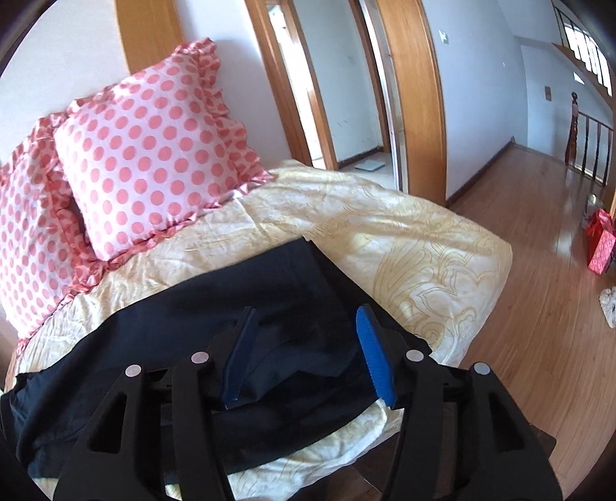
Pick the nearer of the point at column 420, row 200 and the point at column 470, row 321. Answer in a sentence.
=> The point at column 470, row 321 is closer to the camera.
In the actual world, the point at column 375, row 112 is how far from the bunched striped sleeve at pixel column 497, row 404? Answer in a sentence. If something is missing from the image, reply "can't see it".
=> can't see it
